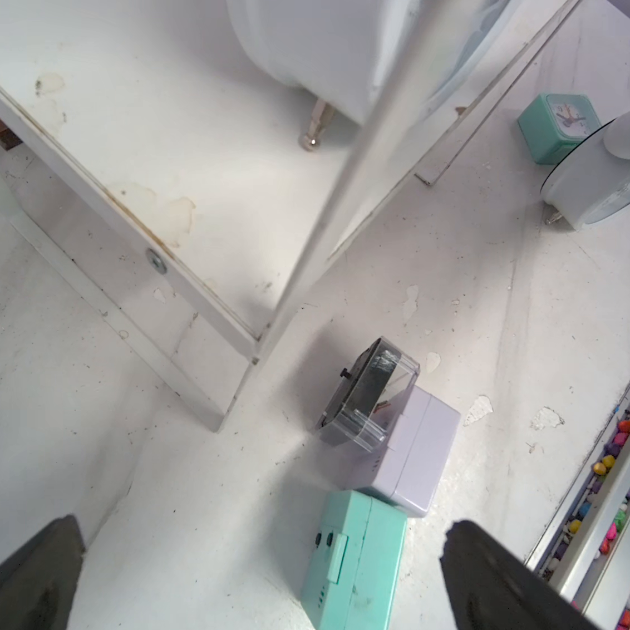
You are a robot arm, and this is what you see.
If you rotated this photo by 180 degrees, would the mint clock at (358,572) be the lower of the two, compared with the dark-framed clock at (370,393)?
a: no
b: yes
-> a
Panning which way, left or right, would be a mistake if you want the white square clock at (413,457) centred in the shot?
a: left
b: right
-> a
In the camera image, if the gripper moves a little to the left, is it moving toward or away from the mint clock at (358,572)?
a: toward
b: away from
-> b
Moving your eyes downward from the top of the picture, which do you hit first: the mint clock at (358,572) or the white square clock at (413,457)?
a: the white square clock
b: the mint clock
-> a
